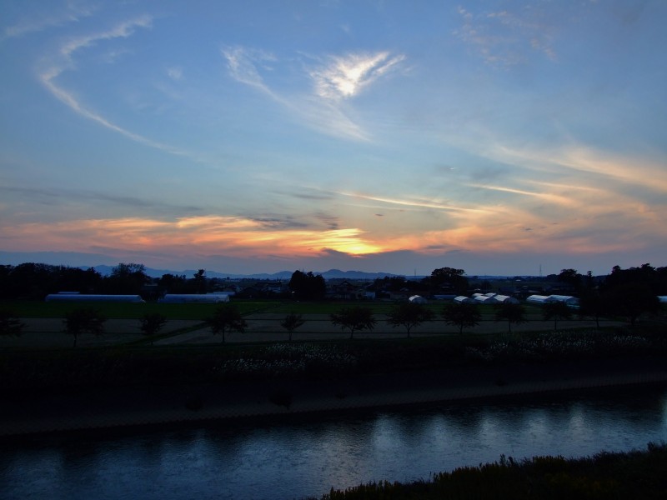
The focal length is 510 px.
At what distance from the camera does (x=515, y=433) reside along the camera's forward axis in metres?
24.7

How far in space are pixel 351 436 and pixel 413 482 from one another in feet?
32.2

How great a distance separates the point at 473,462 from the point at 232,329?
1171 inches

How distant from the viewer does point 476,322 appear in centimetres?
4806

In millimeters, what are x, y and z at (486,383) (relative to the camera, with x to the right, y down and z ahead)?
(10381, 9080, 34406)

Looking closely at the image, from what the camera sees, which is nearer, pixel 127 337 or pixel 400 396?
pixel 400 396

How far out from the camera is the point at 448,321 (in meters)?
48.6

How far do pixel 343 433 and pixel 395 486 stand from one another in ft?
41.3

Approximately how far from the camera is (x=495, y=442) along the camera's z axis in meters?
23.3

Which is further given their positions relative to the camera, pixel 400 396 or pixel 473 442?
pixel 400 396

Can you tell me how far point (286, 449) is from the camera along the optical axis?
2247cm

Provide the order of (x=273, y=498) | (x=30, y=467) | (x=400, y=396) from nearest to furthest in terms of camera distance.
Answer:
(x=273, y=498), (x=30, y=467), (x=400, y=396)

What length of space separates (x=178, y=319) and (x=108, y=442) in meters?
40.9

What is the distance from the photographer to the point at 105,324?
56.0 meters

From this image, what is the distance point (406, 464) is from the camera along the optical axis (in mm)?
20469

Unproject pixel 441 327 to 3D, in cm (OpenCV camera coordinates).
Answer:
(1141, 824, 5359)

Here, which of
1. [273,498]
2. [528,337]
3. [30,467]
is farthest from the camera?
[528,337]

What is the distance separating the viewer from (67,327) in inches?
1558

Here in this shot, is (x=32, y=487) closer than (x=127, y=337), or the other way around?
(x=32, y=487)

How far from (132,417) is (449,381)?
19915 millimetres

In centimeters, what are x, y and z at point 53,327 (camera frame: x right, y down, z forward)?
(-2982, 822, 5406)

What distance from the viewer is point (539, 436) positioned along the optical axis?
2420 cm

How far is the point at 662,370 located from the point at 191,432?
35.7 metres
